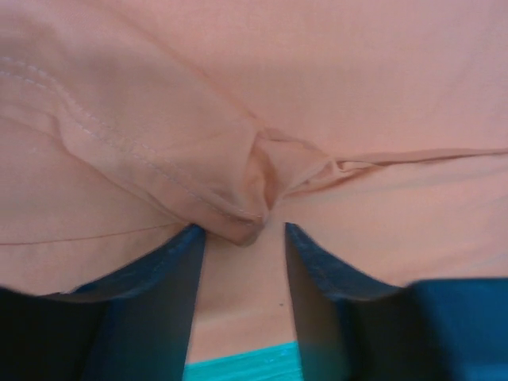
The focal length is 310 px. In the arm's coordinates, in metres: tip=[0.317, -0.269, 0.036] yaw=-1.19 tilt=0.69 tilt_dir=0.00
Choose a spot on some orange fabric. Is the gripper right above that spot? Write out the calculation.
Orange fabric: pixel (238, 214)
Where the gripper would land: (240, 223)
Gap right in the image ≈ -0.001 m
Gap up in the image ≈ 0.006 m
Image right, in the arm's axes = (cos(yaw), sin(yaw)) = (cos(-1.19), sin(-1.19)) = (0.372, -0.928)
Image up, in the arm's axes = (-sin(yaw), cos(yaw)) = (0.928, 0.372)
Move = gap right * image right + gap up * image up = -0.001 * (0.372, -0.928) + 0.006 * (0.928, 0.372) = (0.005, 0.003) m
Goal = tip + move = (0.317, -0.269) + (0.005, 0.003) = (0.322, -0.266) m
Distance to move = sqrt(0.005^2 + 0.003^2) = 0.006 m
Lined up (within 0.02 m)? 0.006 < 0.02, so yes
